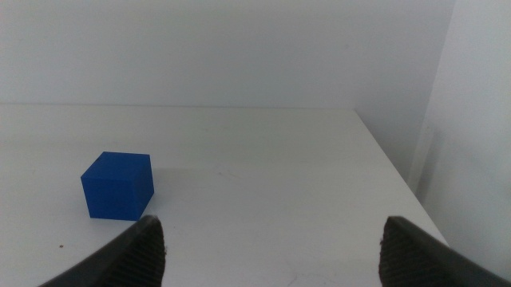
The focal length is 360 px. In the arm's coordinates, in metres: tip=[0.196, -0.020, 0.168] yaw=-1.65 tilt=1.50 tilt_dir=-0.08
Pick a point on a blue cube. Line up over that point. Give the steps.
Blue cube: at (116, 185)
Where the gripper would land: below the picture
Gap right in the picture ~ -0.140 m
Gap up in the picture ~ 0.207 m
Picture right, in the arm's axes = (cos(yaw), sin(yaw)) = (cos(-1.65), sin(-1.65)) = (-0.079, -0.997)
Picture up, in the arm's axes = (-sin(yaw), cos(yaw)) = (0.997, -0.079)
Move = gap right * picture right + gap up * picture up = -0.140 * (-0.079, -0.997) + 0.207 * (0.997, -0.079) = (0.217, 0.123) m
Goal = tip + move = (0.196, -0.020) + (0.217, 0.123) = (0.413, 0.103) m
Length of the move = sqrt(0.217**2 + 0.123**2) = 0.249 m
Lined up before the move (within 0.02 m)? 0.249 >= 0.02, so no
